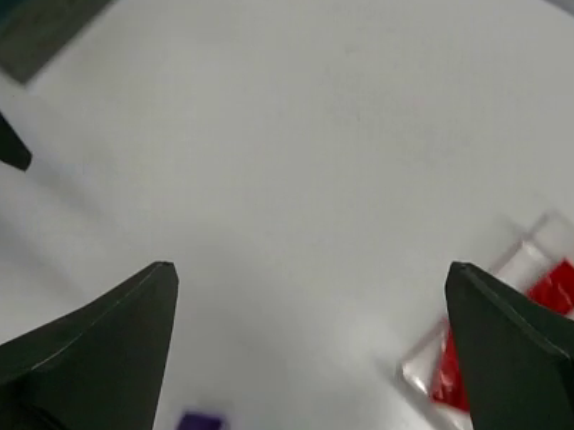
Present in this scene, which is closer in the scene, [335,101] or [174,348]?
[174,348]

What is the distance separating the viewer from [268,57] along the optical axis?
0.52 metres

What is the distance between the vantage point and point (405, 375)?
425mm

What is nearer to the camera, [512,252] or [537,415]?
[537,415]

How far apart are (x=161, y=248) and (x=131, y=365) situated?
1.211ft

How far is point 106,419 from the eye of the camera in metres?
0.10

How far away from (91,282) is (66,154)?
0.402 feet

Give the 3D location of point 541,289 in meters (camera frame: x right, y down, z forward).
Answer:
(0.189, 0.056, 0.406)

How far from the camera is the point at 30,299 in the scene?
477mm

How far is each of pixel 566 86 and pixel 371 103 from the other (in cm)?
17.4

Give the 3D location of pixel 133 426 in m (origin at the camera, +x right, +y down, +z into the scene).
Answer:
(-0.031, 0.042, 0.116)

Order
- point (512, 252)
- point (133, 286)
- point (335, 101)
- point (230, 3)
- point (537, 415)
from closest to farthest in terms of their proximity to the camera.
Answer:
1. point (537, 415)
2. point (133, 286)
3. point (512, 252)
4. point (335, 101)
5. point (230, 3)

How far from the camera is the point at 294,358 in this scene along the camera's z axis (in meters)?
0.44

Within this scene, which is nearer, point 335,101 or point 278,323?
point 278,323

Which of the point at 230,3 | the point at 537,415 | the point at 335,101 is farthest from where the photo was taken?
the point at 230,3

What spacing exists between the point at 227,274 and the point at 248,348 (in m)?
0.06

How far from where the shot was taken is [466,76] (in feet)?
1.61

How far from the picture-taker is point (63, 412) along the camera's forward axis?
0.09 m

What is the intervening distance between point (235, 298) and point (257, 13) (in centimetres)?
27.2

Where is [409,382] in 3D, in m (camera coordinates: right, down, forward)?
(0.093, 0.126, 0.424)

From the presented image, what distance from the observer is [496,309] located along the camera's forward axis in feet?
0.35

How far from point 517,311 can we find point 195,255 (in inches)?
15.28

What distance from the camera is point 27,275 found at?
483mm
